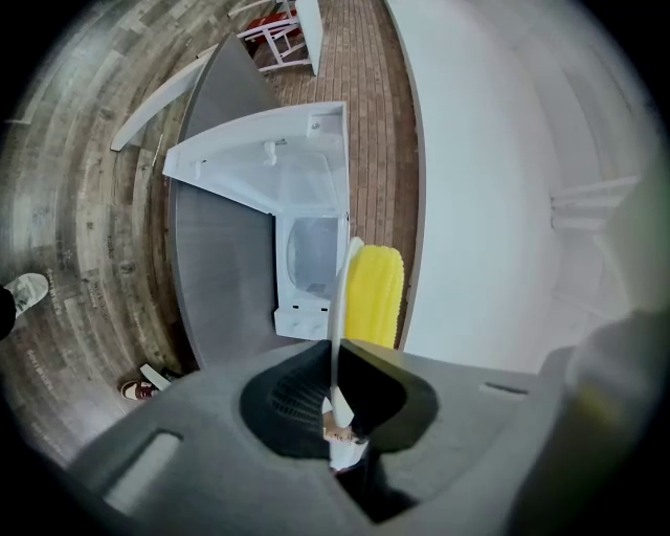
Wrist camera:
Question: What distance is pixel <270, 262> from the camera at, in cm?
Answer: 50 cm.

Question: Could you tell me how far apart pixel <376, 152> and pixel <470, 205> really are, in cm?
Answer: 65 cm.

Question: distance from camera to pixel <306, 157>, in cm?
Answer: 15 cm.

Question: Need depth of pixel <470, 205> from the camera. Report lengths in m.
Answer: 0.72 m.

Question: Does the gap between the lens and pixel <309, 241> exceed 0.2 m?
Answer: Yes.

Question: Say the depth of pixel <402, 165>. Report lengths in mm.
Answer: 835 mm.

